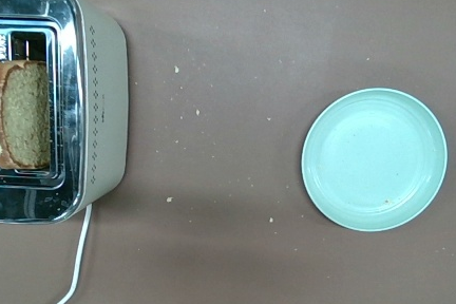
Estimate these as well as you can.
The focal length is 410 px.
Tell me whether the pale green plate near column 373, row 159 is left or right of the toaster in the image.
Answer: right
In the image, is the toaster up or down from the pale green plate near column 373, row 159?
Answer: up
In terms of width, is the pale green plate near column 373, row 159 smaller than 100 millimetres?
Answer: No.
